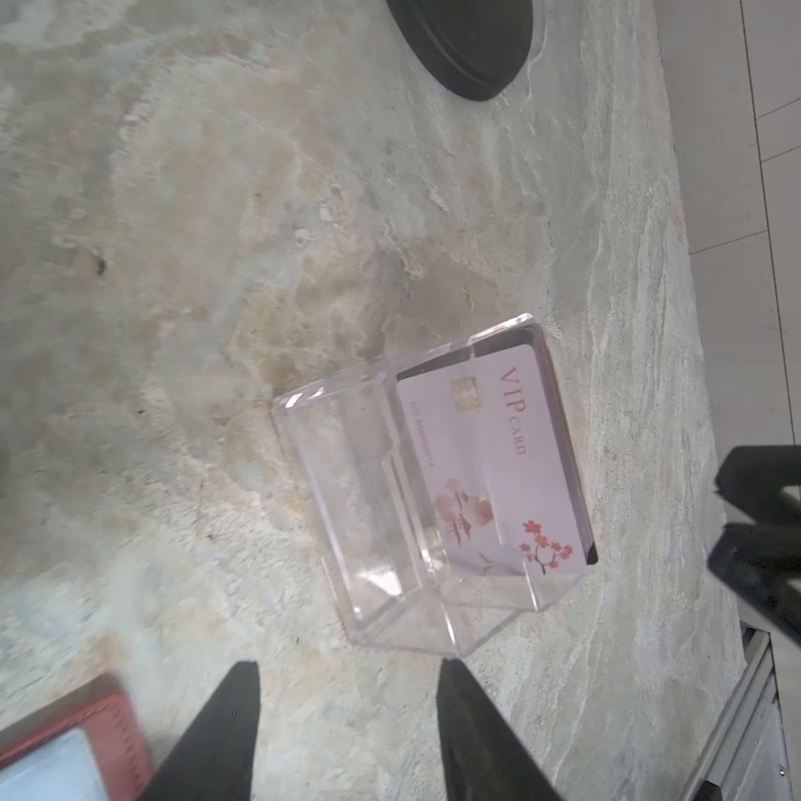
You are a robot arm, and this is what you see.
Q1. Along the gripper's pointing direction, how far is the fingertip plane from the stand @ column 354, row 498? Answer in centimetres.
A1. 9.8

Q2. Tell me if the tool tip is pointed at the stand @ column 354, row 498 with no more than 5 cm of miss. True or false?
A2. true

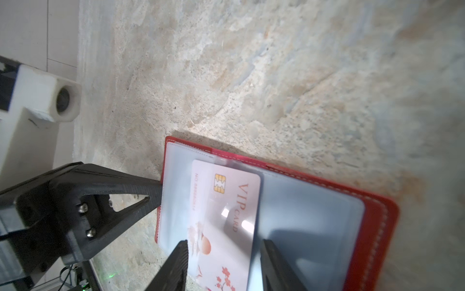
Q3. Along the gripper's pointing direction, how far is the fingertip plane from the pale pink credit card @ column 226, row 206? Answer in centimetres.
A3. 2.8

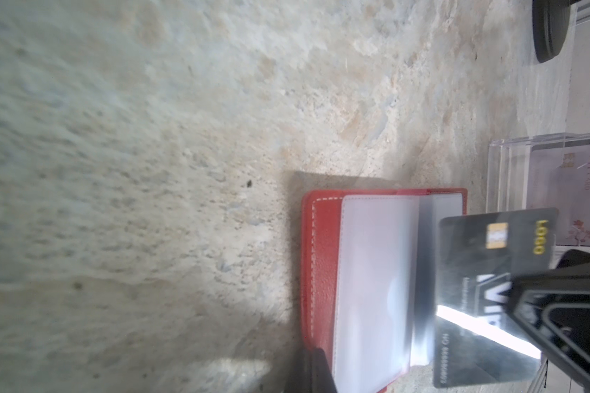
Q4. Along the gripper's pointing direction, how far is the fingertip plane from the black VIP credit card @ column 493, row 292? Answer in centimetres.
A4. 3.1

